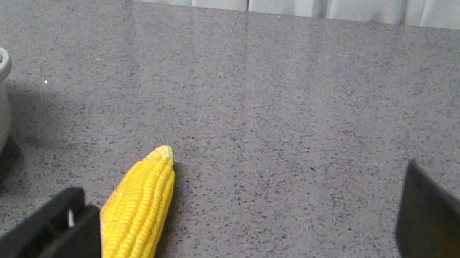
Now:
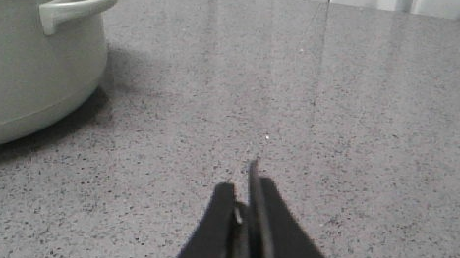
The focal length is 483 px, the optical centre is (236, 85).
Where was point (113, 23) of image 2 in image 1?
[19, 57]
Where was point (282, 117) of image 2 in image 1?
[202, 159]
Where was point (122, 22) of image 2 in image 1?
[30, 55]
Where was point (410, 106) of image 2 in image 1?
[326, 130]
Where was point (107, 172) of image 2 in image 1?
hidden
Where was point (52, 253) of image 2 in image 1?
out of view
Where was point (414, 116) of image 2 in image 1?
[330, 142]
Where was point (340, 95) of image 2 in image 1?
[260, 125]
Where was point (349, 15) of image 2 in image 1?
[267, 25]
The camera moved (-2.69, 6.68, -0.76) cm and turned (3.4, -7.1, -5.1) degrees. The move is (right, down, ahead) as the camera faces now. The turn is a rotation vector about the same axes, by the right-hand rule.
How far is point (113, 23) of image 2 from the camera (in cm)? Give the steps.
Match in image 1: (19, 57)
Lens distortion: small
Without the rotation = (19, 57) rotated by (-3.4, 7.1, 5.1) degrees = (90, 71)
Shift in y = 71 − 23 = 48 px
Pixels from centre = 71 − 85 = -14 px
Depth = (focal length × move down − pixels from centre × move ahead) ÷ shift = (483 × 6.68 − (-14) × (-0.76)) ÷ 48 = (3226.44 − 10.64) ÷ 48 = 3215.8 ÷ 48 = 67.0 cm
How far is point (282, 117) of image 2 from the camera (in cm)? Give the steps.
Match in image 1: (202, 159)
Lens distortion: small
Without the rotation = (202, 159) rotated by (-3.4, 7.1, 5.1) degrees = (254, 188)
Shift in y = 188 − 117 = 71 px
Pixels from centre = 188 − 85 = 103 px
Depth = (focal length × move down − pixels from centre × move ahead) ÷ shift = (483 × 6.68 − 103 × (-0.76)) ÷ 71 = (3226.44 − (-78.28)) ÷ 71 = 3304.72 ÷ 71 = 46.5 cm
